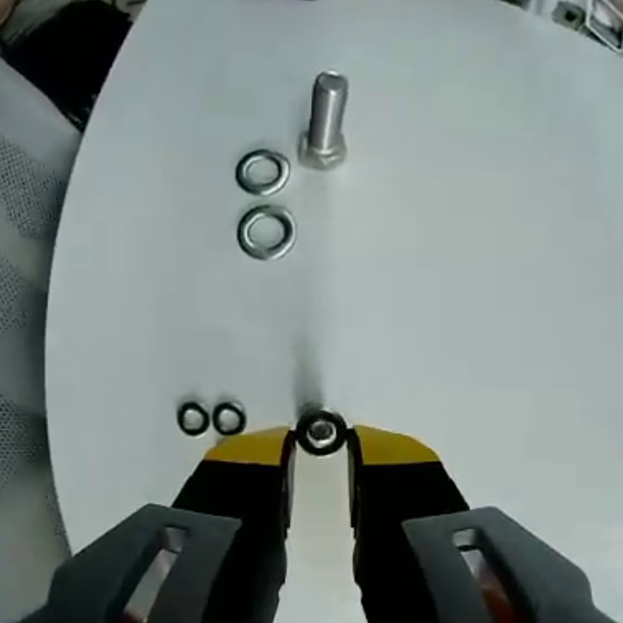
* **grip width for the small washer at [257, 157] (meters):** 0.035
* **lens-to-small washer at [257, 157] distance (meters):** 0.223
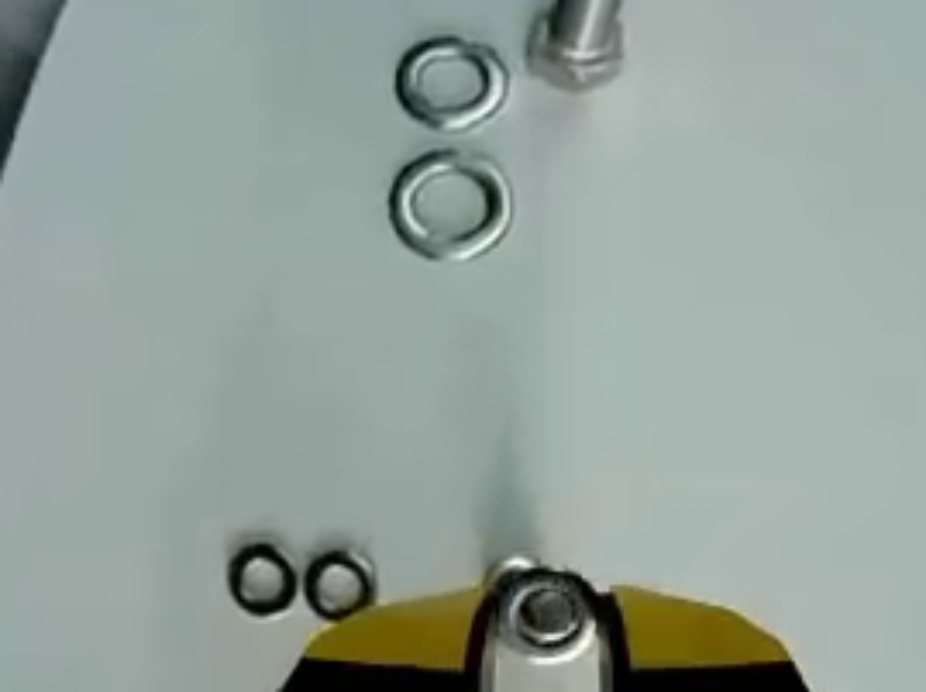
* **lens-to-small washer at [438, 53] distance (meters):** 0.229
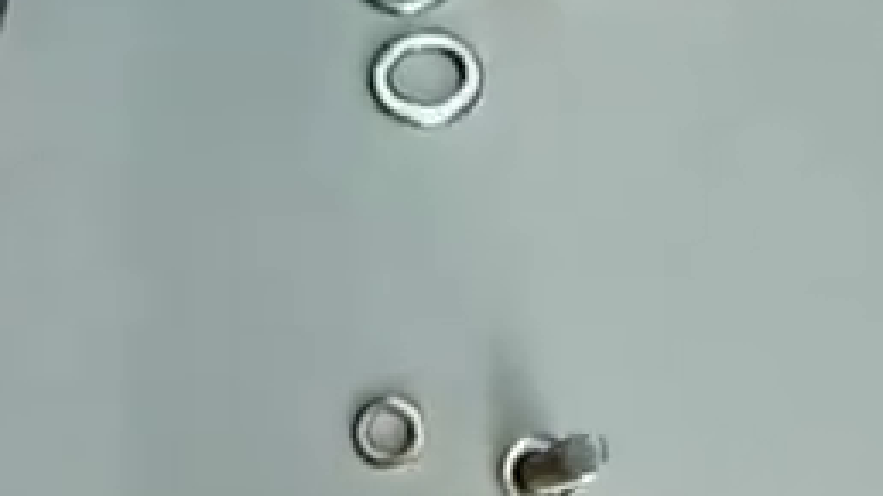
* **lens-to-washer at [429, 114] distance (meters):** 0.217
